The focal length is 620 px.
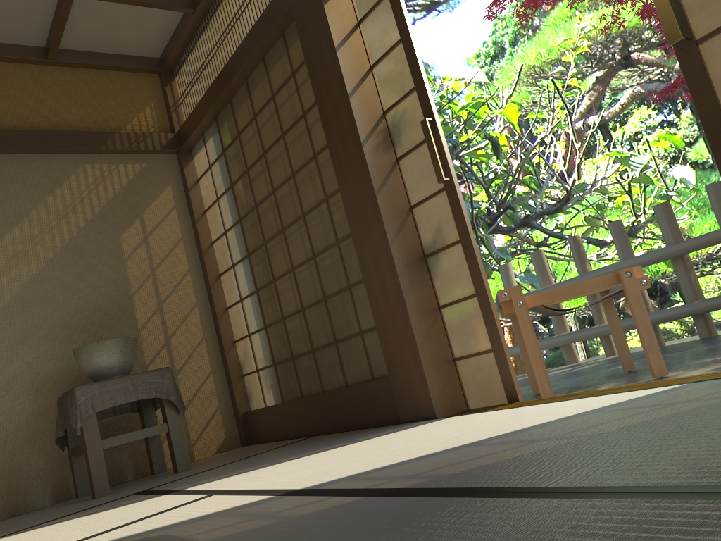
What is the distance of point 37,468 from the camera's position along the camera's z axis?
367 centimetres

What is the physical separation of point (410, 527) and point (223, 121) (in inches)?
145

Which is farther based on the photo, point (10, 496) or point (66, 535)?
point (10, 496)

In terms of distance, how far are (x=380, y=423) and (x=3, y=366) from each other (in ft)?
7.58

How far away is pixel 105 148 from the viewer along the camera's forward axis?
437 cm

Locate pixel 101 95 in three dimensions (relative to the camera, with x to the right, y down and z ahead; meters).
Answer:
(-1.89, -1.27, 4.54)

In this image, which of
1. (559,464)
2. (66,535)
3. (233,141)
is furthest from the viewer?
(233,141)

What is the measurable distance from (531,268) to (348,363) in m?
5.68

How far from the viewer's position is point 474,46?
8982 mm

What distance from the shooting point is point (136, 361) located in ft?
13.6

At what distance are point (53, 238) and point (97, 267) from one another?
0.32 m

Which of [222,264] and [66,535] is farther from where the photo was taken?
[222,264]

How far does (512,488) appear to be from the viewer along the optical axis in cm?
112

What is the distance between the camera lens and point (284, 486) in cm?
189

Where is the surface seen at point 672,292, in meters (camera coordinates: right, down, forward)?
(3.84, 0.27, 7.68)

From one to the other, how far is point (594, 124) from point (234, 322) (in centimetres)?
588

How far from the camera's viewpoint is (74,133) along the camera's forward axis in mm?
4280

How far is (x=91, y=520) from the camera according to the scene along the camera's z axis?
2322 mm

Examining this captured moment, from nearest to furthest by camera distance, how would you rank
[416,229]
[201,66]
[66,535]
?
[66,535] < [416,229] < [201,66]

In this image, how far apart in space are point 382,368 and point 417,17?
7561 mm

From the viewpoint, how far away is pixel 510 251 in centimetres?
863

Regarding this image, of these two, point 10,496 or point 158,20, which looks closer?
point 10,496

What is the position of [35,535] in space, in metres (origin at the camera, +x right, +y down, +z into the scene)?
(-1.21, 0.99, 2.32)
